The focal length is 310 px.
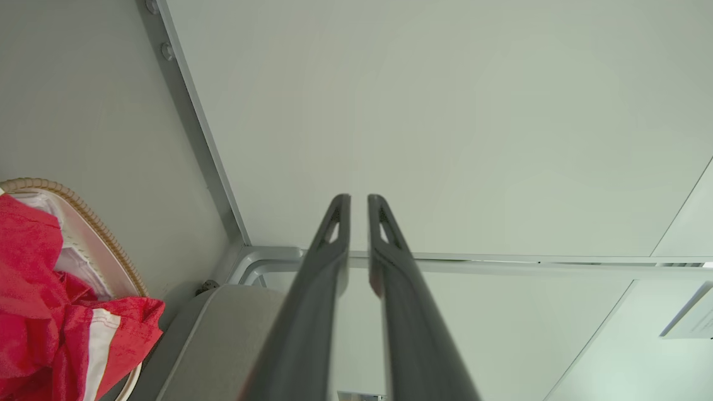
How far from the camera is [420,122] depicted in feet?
2.11

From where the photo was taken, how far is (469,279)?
3.024 ft

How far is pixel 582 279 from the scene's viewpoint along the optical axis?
2.872 ft

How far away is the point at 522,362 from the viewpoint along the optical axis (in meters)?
1.18

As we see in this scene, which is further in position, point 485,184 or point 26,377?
point 485,184

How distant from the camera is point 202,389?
0.53 m

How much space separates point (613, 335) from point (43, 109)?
5.066 feet

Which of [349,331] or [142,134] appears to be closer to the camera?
[142,134]

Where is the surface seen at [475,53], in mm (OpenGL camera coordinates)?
(215, 265, -544)

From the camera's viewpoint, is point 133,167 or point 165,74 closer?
point 133,167

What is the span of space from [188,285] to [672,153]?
3.690ft

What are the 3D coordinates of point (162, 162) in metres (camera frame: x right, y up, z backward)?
(-0.424, 0.083, -0.659)

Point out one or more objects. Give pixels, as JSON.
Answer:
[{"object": "wall label", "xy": [712, 311]}]

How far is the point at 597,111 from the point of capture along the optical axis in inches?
22.89

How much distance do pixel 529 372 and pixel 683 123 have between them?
3.421ft

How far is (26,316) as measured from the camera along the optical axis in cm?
28.0

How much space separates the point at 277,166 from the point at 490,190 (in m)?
0.51

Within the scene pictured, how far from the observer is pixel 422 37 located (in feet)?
1.77
